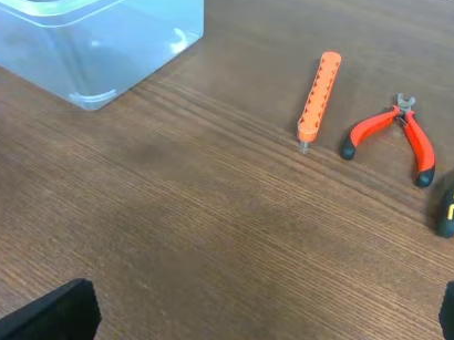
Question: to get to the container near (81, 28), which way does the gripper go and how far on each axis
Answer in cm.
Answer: 13.6 centimetres to the left, 5.4 centimetres up and 20.6 centimetres forward

